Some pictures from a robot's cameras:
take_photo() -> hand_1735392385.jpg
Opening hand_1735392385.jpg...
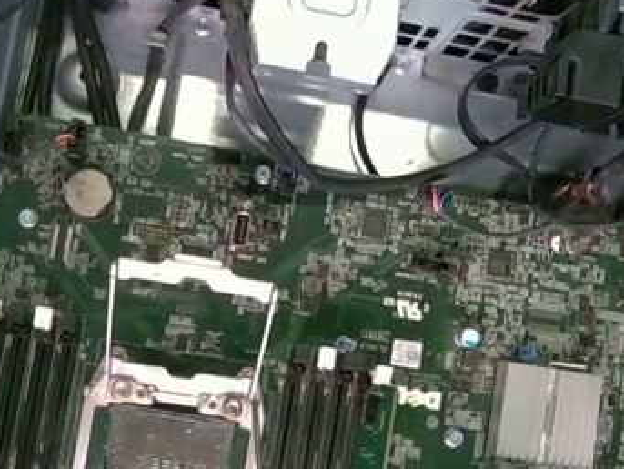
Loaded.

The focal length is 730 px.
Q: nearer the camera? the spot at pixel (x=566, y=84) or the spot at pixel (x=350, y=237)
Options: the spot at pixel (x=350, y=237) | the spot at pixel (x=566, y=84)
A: the spot at pixel (x=566, y=84)
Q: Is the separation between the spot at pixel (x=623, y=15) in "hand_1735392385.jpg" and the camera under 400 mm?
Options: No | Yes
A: Yes
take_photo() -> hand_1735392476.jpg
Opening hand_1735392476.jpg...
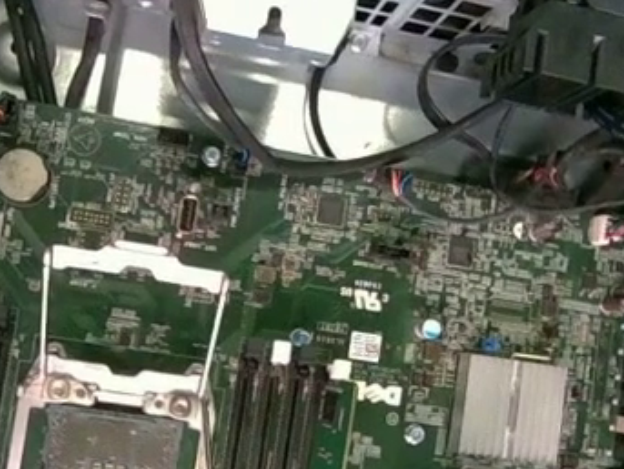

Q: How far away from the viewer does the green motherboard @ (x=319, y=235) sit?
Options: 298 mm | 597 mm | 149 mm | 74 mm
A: 298 mm
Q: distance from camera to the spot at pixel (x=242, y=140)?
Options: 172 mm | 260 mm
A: 260 mm
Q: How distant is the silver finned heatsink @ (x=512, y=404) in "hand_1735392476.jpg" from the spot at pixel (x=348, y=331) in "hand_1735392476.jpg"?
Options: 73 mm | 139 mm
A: 73 mm
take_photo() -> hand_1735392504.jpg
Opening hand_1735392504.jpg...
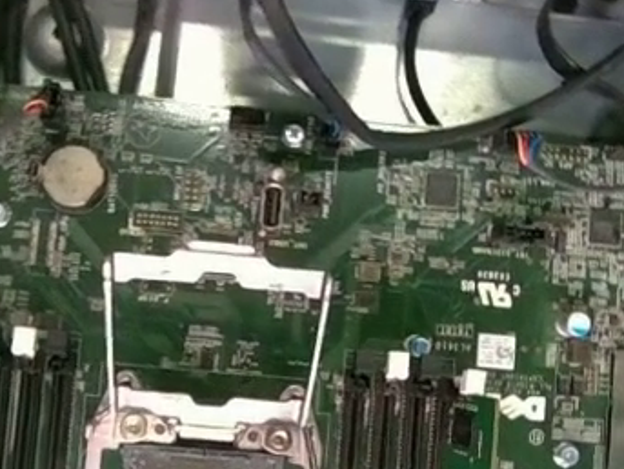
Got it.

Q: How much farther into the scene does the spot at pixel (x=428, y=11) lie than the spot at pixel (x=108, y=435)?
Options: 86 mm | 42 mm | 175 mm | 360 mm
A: 42 mm
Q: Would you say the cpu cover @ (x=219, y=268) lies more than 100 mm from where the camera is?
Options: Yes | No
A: Yes
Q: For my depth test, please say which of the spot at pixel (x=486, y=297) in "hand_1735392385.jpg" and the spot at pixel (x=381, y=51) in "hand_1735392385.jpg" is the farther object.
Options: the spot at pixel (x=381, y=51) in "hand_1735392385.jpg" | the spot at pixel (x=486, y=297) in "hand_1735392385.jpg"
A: the spot at pixel (x=486, y=297) in "hand_1735392385.jpg"
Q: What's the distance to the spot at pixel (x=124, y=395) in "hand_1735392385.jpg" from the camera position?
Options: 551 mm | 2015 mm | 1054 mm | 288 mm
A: 288 mm
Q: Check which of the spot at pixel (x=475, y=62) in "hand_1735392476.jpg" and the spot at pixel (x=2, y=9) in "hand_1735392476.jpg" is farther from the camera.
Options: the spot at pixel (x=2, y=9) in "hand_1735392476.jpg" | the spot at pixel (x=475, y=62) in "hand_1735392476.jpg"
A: the spot at pixel (x=475, y=62) in "hand_1735392476.jpg"
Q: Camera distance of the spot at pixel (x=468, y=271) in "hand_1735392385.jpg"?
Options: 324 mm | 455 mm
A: 324 mm
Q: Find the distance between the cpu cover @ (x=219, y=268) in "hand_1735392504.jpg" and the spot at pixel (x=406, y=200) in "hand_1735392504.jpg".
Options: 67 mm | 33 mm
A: 67 mm
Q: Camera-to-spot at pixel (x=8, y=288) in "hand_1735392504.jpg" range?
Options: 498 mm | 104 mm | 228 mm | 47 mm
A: 228 mm
